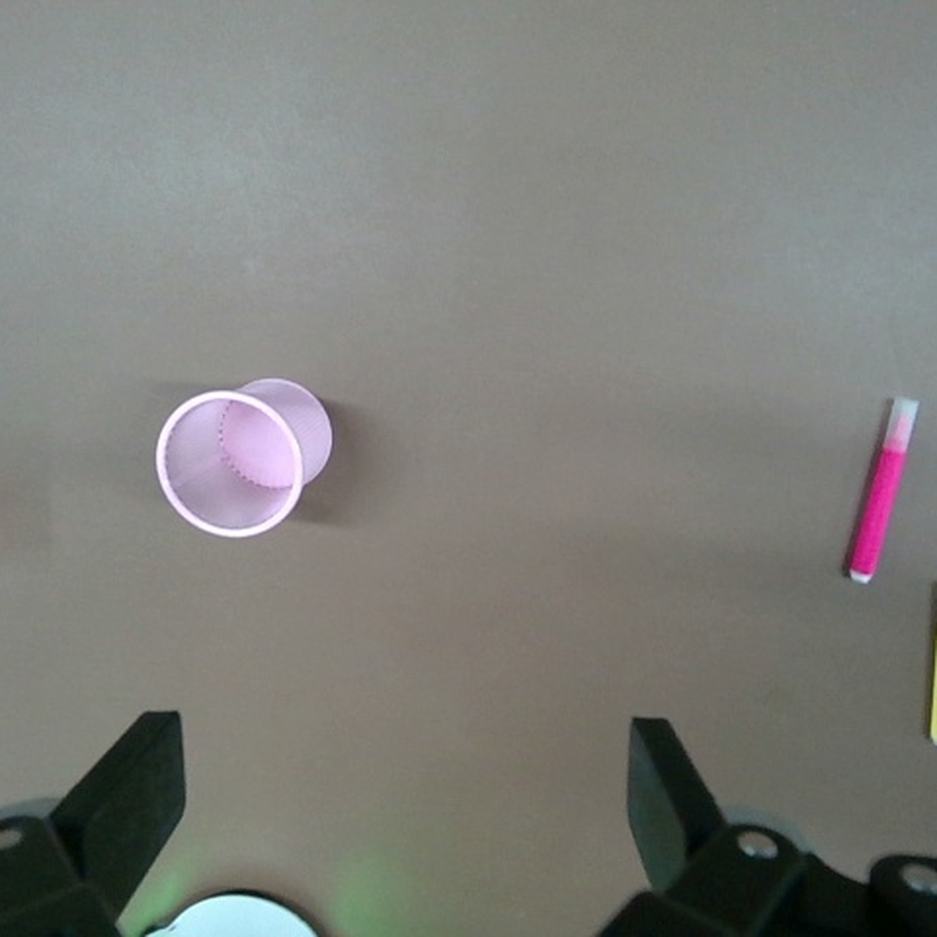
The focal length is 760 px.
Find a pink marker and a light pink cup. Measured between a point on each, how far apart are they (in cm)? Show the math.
Pink marker: pixel (889, 469), depth ≈ 52.2 cm
Light pink cup: pixel (239, 457), depth ≈ 54.6 cm
Gap in the image plane ≈ 45.7 cm
Depth gap = 54.6 - 52.2 = 2.4 cm
Straight-line distance = sqrt(gap in the image plane^2 + depth gap^2) = sqrt(45.7^2 + 2.4^2) = 45.8 cm
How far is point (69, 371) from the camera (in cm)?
54.5
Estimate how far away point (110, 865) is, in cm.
12.1
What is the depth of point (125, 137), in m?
0.502
